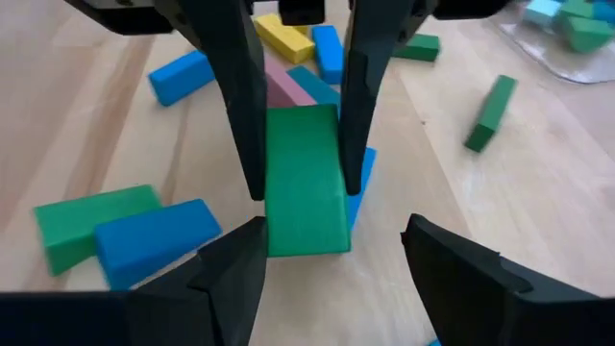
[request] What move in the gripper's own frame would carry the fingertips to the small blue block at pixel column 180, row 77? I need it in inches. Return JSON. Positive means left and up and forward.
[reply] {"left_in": 4.4, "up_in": 1.7, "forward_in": 6.3}
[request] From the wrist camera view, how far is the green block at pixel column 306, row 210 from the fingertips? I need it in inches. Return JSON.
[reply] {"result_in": 0.5}
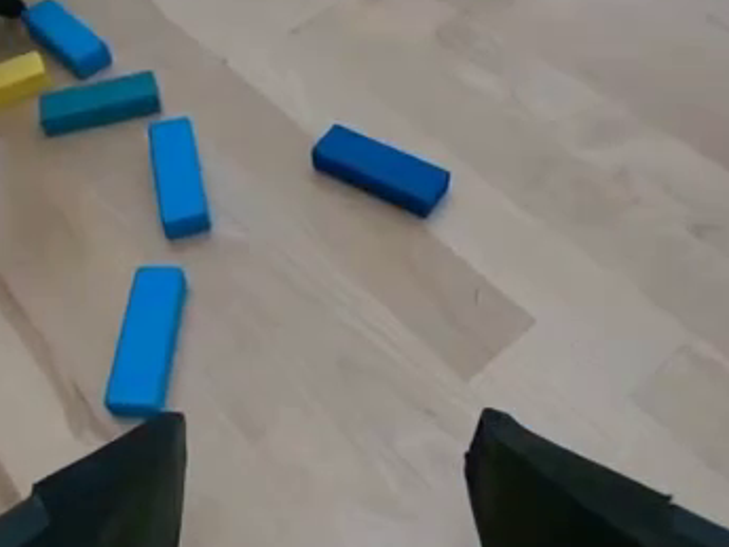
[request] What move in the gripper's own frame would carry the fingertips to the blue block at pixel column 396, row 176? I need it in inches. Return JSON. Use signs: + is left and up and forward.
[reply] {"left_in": -2.2, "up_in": 0.0, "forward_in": 10.4}
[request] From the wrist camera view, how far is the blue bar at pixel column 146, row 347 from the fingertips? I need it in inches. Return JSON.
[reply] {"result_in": 8.8}
